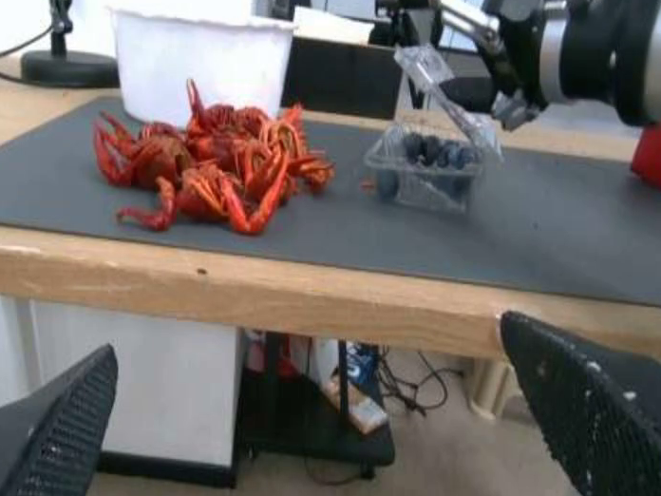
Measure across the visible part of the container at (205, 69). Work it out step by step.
Actual size ≈ 18.7 cm
Edges: (118, 65), (285, 74)
Size in pixels = √((285 - 118)² + (74 - 65)²) = 167 px
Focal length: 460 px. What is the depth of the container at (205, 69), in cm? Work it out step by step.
Depth = focal length × actual size / size in pixels = 460 × 18.7 / 167 = 51.5 cm
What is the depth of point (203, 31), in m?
0.456
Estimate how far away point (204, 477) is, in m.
1.186
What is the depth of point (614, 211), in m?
0.428
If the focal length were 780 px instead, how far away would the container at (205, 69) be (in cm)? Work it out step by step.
Depth = focal length × actual size / size in pixels = 780 × 18.7 / 167 = 87.3 cm
